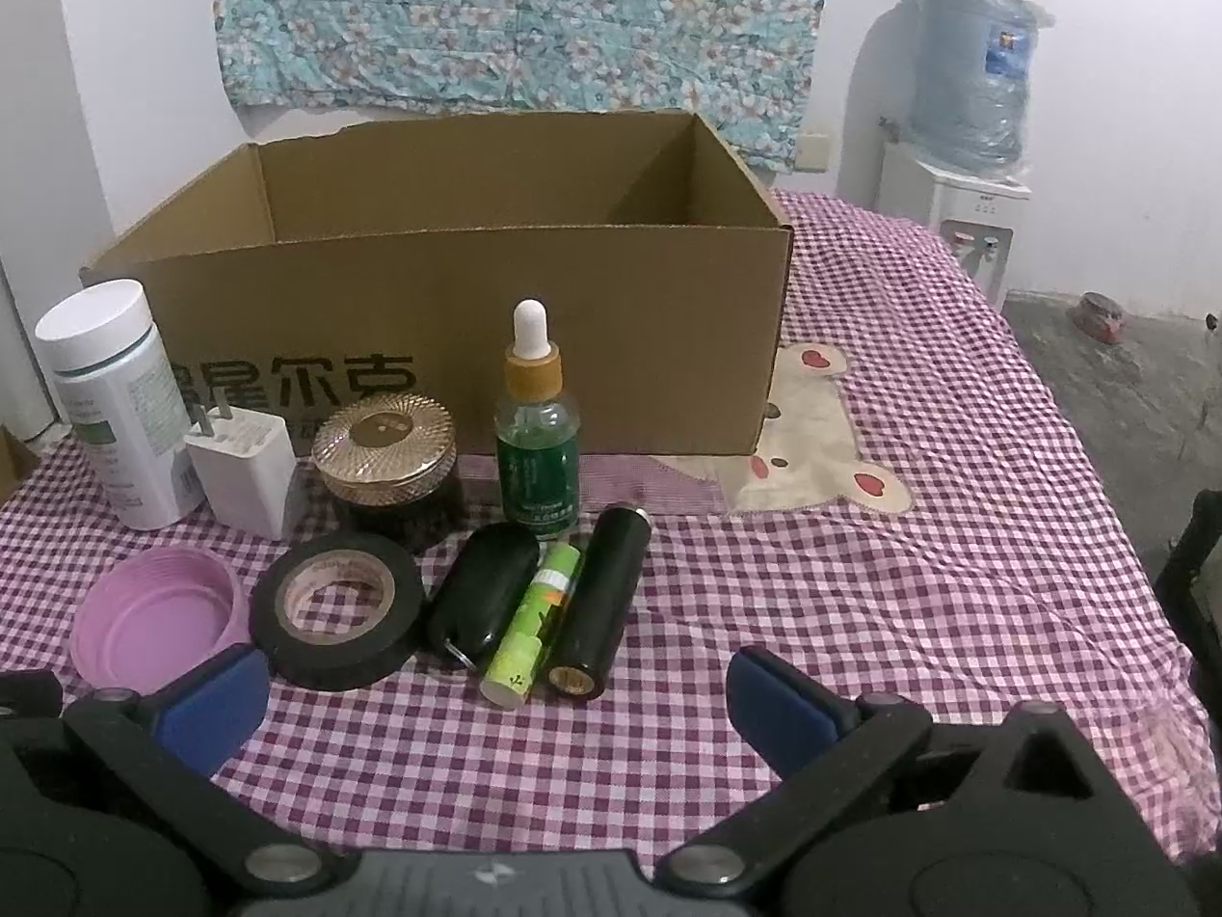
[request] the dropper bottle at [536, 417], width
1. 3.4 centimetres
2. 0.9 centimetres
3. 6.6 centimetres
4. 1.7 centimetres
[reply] 1
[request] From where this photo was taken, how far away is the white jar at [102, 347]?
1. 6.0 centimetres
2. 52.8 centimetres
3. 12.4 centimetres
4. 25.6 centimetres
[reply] 4
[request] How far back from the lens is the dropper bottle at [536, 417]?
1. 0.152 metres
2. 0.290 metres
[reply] 2
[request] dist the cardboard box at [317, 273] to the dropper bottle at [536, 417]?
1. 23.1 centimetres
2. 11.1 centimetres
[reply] 2
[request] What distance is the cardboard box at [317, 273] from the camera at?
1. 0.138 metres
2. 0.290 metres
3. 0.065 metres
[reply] 2
